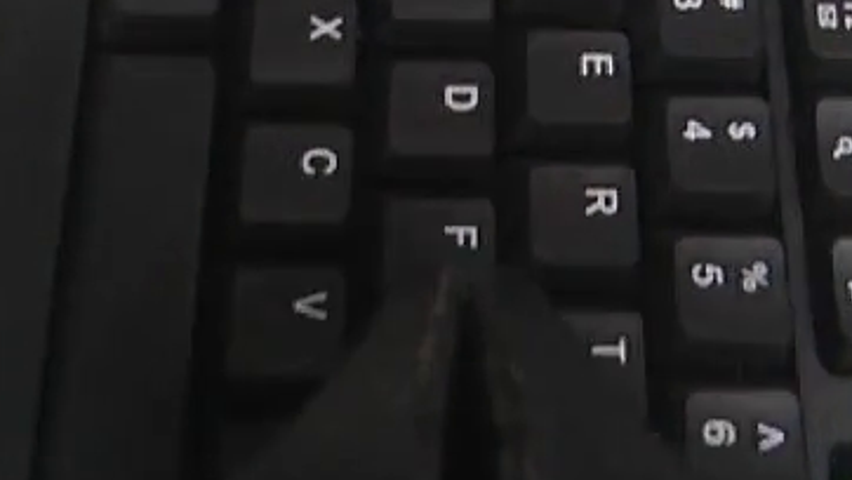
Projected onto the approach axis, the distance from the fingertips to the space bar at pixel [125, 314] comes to 0.028 metres.
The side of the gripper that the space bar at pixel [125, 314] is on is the left.
